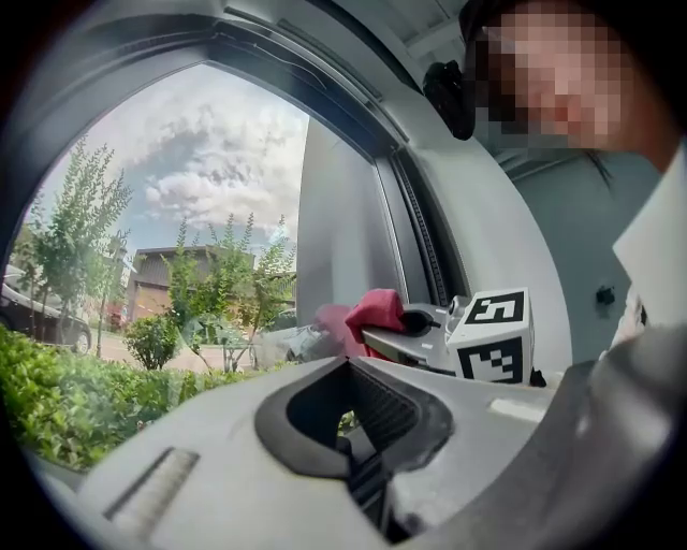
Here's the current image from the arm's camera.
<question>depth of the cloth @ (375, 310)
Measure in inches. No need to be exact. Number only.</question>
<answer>7</answer>
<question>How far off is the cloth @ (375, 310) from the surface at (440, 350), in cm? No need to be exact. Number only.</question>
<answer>8</answer>
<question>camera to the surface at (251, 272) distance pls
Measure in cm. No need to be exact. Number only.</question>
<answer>204</answer>
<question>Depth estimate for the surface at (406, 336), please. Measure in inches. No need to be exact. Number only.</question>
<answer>7</answer>
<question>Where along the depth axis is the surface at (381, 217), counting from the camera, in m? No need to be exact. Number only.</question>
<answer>0.54</answer>
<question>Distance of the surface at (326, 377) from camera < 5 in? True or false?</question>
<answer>True</answer>
